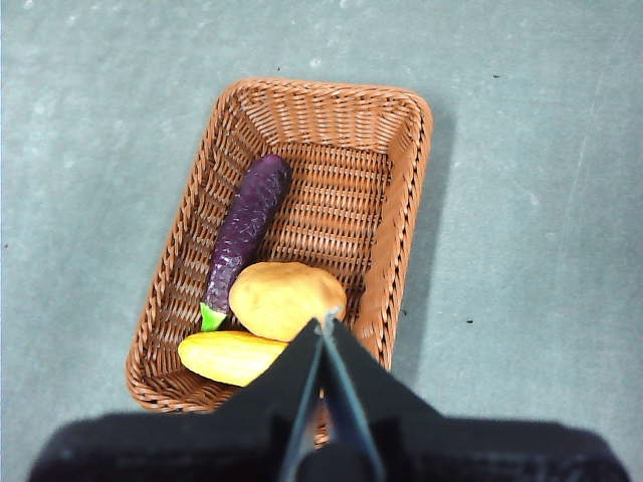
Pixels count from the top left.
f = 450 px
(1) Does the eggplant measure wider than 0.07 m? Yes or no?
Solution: no
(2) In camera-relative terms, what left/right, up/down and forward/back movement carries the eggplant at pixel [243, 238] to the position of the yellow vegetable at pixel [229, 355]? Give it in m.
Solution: 0.004 to the left; 0.088 down; 0.033 back
